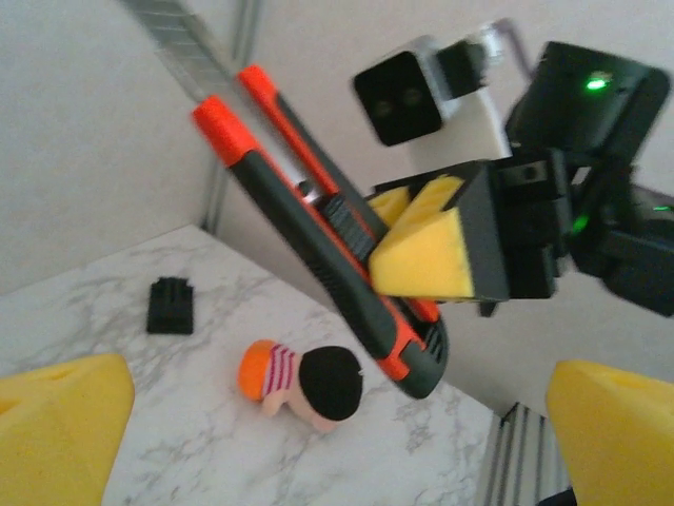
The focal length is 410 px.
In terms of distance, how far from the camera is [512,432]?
683 millimetres

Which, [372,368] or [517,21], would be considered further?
[372,368]

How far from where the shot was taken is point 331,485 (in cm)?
51.1

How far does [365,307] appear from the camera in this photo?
0.497 ft

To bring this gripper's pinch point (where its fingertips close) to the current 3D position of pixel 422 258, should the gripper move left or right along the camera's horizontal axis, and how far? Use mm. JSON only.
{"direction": "right", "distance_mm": 31}

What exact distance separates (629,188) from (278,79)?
2.141 ft

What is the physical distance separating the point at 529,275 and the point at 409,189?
0.225 ft

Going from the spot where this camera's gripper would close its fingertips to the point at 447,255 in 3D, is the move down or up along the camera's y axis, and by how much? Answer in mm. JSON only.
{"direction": "up", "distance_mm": 28}

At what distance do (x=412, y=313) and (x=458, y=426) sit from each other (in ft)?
1.867

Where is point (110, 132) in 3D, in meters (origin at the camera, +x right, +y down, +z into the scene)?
(-0.338, -0.178, 0.614)

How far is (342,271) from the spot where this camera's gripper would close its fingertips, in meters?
0.055

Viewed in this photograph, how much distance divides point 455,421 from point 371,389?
0.478 ft

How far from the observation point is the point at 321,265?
143 mm

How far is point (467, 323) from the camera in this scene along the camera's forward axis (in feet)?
2.439

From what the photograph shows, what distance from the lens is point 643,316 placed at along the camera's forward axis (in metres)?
0.610

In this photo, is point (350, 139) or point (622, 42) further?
point (350, 139)

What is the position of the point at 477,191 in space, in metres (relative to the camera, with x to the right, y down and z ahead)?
(0.058, -0.024, 0.167)

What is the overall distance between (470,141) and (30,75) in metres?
0.533

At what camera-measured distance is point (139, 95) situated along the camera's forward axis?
24.73 inches

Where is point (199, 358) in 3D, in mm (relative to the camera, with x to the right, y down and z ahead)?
(-201, 159, 609)

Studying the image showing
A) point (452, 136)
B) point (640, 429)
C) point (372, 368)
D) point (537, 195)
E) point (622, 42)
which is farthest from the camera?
point (372, 368)

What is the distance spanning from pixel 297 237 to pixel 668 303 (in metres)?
0.224

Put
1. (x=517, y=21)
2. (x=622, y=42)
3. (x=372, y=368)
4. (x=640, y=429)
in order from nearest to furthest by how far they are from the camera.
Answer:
(x=640, y=429)
(x=622, y=42)
(x=517, y=21)
(x=372, y=368)

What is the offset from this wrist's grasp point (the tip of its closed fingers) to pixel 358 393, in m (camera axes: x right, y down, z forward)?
(0.030, 0.160, 0.455)

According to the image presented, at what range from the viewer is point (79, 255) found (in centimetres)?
67.8

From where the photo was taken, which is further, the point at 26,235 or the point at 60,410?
the point at 26,235

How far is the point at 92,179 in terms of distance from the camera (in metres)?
0.627
